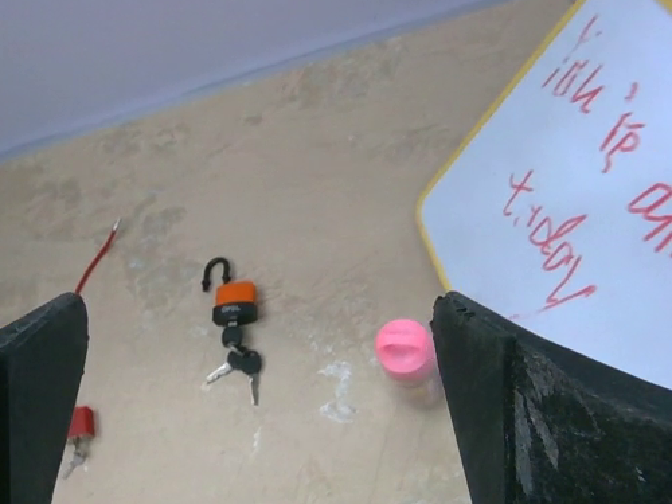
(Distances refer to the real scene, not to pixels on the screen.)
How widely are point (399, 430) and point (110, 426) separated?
29.9 centimetres

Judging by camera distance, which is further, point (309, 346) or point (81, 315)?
point (309, 346)

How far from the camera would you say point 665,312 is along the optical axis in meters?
0.385

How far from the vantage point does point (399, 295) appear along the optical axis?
59.3 centimetres

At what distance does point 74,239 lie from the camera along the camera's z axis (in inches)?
28.30

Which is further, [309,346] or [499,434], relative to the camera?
[309,346]

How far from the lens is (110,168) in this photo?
763mm

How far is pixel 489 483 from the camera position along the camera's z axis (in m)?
0.119

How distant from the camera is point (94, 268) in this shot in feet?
2.262

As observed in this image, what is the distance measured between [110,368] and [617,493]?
0.621m

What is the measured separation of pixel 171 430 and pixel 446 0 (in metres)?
0.615

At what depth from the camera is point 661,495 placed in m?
0.070

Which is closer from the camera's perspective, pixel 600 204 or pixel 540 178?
pixel 600 204

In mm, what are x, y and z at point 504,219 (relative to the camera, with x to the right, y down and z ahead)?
(138, -27, 504)

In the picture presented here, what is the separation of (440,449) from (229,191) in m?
0.374

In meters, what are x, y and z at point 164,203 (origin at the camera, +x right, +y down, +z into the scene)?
(-0.216, -0.061, 0.713)

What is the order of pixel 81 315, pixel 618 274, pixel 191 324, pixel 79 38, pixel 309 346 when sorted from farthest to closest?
pixel 79 38 → pixel 191 324 → pixel 309 346 → pixel 618 274 → pixel 81 315

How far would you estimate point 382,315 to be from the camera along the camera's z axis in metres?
0.587

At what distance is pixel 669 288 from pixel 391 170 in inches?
13.15

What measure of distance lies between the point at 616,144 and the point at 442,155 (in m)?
0.253

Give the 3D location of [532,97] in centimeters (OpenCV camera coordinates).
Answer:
(15.4, -12.3, 48.2)

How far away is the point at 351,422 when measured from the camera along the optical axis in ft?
1.789

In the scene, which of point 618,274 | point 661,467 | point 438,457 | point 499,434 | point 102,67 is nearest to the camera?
point 661,467
